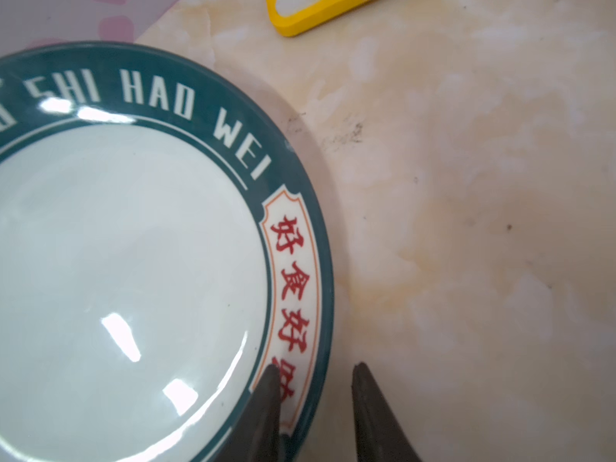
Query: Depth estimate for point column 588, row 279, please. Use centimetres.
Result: Roughly 8.9 cm.
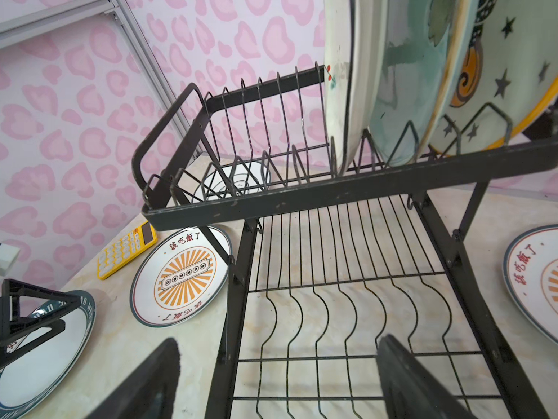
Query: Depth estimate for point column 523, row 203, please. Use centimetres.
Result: Roughly 37.4 cm.
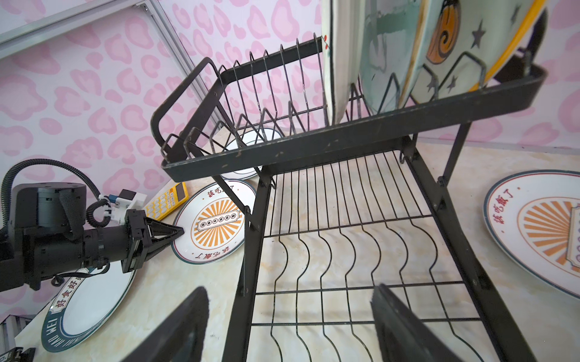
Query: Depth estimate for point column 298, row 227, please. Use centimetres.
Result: Roughly 36.6 cm.
